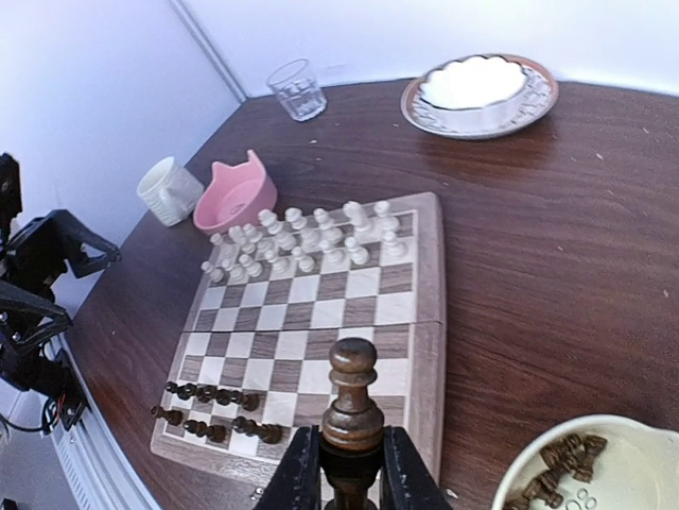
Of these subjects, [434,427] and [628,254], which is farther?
[628,254]

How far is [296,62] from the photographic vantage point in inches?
23.07

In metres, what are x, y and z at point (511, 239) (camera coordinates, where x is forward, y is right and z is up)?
(0.310, 0.155, 0.012)

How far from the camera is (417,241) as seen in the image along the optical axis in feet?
1.062

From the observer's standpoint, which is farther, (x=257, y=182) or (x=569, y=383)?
(x=257, y=182)

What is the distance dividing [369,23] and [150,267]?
561 millimetres

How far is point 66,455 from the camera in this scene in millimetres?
374

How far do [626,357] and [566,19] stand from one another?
0.434 meters

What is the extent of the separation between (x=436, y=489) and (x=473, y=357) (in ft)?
0.732

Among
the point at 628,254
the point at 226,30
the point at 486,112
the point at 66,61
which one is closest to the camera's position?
the point at 628,254

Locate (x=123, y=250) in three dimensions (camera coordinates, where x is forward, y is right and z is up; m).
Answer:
(0.644, -0.453, 0.004)

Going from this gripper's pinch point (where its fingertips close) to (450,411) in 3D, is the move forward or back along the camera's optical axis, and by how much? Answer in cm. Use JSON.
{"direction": "forward", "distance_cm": 15.5}

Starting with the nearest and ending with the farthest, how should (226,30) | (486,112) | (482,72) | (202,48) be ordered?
(486,112), (482,72), (226,30), (202,48)

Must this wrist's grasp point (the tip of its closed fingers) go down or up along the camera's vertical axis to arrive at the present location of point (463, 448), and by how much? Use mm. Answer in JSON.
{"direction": "down", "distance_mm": 88}

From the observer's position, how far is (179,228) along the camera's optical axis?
578mm

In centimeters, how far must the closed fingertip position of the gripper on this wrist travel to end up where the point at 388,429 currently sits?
1.4

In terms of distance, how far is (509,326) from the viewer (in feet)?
0.871

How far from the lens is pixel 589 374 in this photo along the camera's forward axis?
21.4 cm

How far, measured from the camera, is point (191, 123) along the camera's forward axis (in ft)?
2.606

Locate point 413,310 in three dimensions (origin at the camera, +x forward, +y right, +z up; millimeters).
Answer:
(284, 55, -47)

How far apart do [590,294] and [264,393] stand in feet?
0.950

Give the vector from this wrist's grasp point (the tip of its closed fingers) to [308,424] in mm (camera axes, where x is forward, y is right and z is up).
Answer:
(169, -31, -81)

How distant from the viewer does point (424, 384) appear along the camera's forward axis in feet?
0.802

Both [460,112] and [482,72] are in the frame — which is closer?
[460,112]

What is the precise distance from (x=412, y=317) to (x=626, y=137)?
1.084ft

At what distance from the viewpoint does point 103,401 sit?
0.410m

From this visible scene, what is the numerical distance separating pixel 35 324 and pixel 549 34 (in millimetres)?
682
